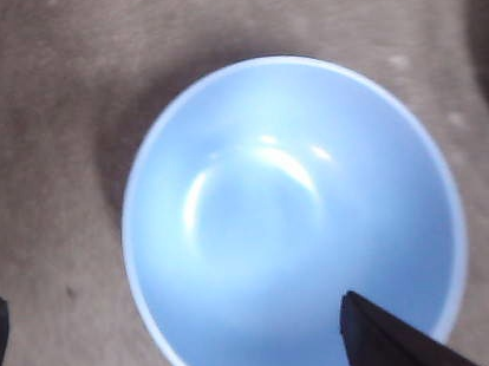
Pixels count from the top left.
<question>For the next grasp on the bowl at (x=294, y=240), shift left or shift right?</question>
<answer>Right.</answer>
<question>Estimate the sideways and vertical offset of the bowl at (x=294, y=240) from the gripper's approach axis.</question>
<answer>Right by 5.4 centimetres / down by 4.3 centimetres.</answer>
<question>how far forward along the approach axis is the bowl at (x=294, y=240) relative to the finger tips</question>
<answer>~12.0 centimetres.</answer>
